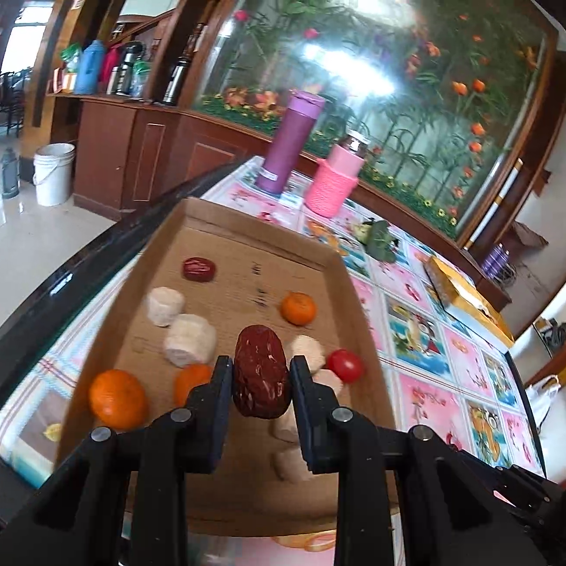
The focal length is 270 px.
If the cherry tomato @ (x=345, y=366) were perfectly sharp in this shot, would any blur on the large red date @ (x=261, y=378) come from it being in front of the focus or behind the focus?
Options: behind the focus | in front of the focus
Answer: in front of the focus
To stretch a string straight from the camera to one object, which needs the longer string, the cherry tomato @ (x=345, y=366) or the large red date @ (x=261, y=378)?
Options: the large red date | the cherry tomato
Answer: the cherry tomato
